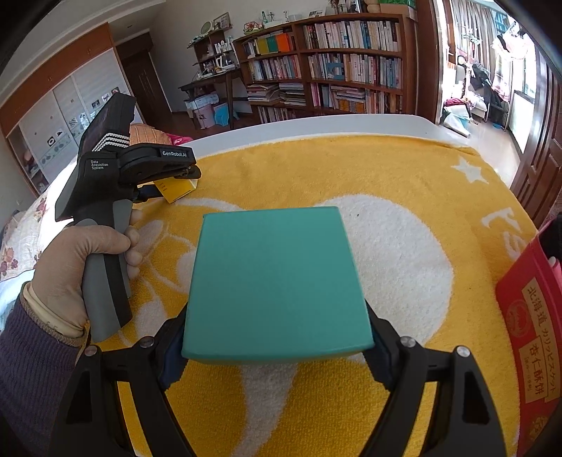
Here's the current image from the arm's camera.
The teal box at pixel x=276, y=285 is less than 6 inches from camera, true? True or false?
true

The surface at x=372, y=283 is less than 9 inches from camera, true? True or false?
true

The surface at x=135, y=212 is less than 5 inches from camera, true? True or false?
false

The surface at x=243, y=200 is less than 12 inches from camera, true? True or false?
true

